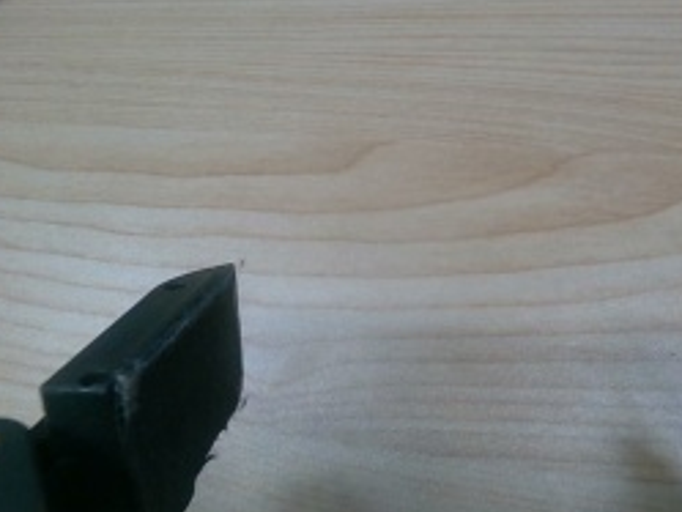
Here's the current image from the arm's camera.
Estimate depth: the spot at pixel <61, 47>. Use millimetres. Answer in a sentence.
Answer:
The spot at pixel <61, 47> has a depth from the camera of 225 millimetres.
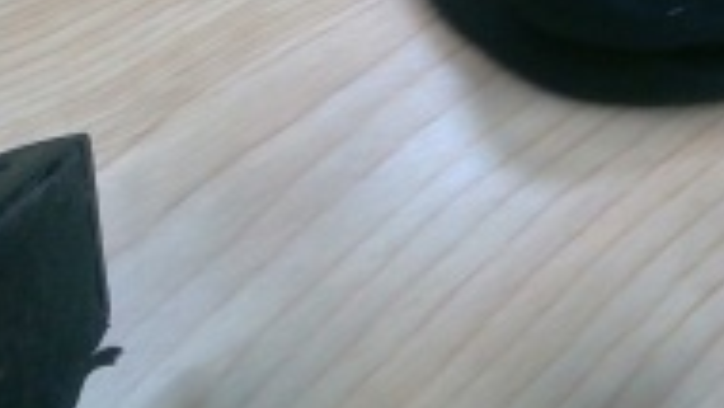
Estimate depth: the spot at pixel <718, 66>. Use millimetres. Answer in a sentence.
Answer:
The spot at pixel <718, 66> has a depth from the camera of 144 millimetres.
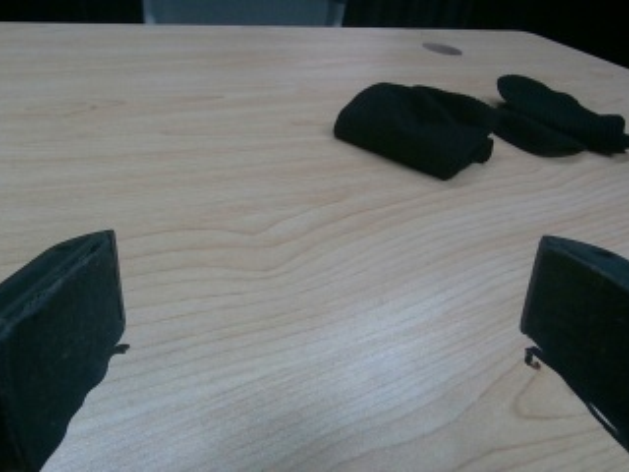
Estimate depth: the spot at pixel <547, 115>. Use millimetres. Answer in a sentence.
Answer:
The spot at pixel <547, 115> has a depth from the camera of 347 millimetres.
